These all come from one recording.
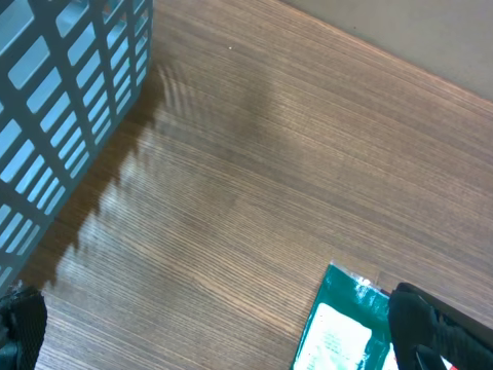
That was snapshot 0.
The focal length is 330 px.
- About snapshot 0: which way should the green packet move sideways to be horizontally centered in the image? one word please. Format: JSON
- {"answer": "left"}
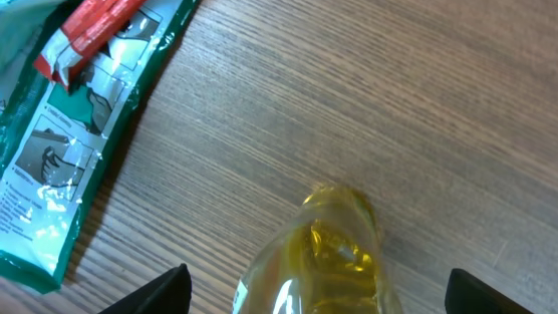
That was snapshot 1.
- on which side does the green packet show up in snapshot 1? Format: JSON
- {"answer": "left"}
